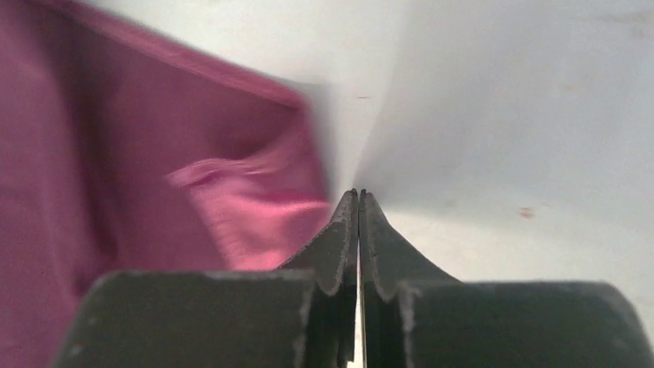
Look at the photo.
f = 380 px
The z-distance from the camera to the fabric at <151, 168> is 166 millimeters.
The fabric at <151, 168> lies to the gripper's left.
